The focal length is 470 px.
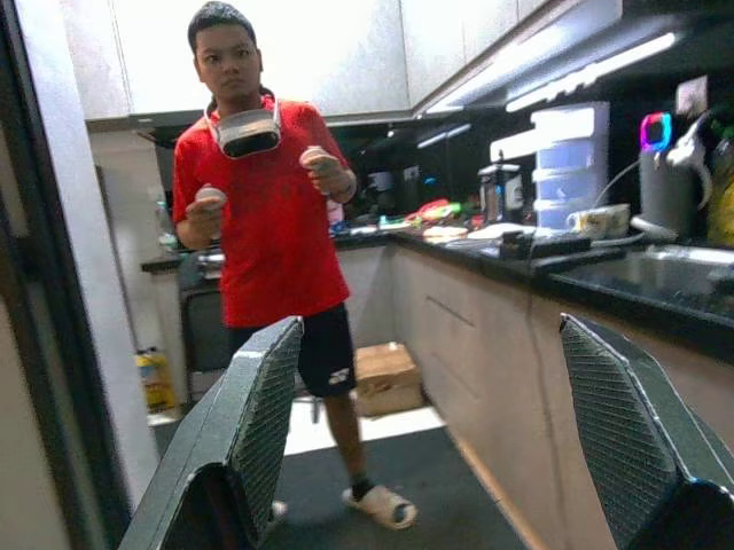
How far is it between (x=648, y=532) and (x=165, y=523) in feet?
0.24

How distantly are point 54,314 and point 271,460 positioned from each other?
955 mm

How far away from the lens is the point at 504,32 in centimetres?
135.6

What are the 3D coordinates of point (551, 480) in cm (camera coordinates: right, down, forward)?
(40.3, 46.0, 104.2)

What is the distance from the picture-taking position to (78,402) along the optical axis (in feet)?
2.92

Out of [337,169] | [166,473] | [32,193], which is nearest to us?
[166,473]

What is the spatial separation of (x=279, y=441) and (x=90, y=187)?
1122mm

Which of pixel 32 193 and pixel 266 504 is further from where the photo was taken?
pixel 32 193

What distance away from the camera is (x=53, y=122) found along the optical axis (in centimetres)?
89.8

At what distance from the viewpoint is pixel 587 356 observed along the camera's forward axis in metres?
0.10

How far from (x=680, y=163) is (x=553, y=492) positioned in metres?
0.78

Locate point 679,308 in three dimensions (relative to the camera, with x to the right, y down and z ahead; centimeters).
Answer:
(41.7, 4.5, 62.8)

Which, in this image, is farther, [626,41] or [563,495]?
[626,41]

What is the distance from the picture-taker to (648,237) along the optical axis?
4.197 feet

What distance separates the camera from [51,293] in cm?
84.9

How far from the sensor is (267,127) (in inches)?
42.73

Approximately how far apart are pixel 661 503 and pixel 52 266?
39.53 inches

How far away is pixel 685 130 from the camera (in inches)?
45.71

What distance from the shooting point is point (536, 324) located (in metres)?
1.02

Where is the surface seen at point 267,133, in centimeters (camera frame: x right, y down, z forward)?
(-24.2, -33.3, 109.0)

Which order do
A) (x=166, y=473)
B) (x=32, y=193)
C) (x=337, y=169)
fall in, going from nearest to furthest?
(x=166, y=473), (x=32, y=193), (x=337, y=169)

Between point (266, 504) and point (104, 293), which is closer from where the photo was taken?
point (266, 504)

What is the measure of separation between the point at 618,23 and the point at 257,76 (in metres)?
0.96
